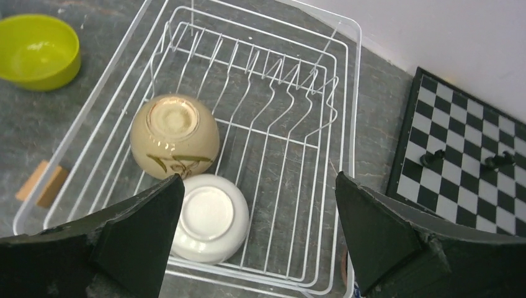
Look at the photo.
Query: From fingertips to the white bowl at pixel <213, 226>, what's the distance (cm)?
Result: Approximately 16.3 cm
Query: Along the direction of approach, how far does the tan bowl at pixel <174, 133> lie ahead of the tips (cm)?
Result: Approximately 12.7 cm
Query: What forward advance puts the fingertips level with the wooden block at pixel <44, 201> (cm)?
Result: Approximately 7.2 cm
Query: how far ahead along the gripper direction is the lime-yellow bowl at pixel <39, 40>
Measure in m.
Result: Approximately 0.293 m
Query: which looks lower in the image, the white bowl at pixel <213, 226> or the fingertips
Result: The white bowl at pixel <213, 226>
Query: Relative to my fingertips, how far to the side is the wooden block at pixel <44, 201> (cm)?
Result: 25.9 cm left
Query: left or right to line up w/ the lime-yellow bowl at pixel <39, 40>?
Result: Left
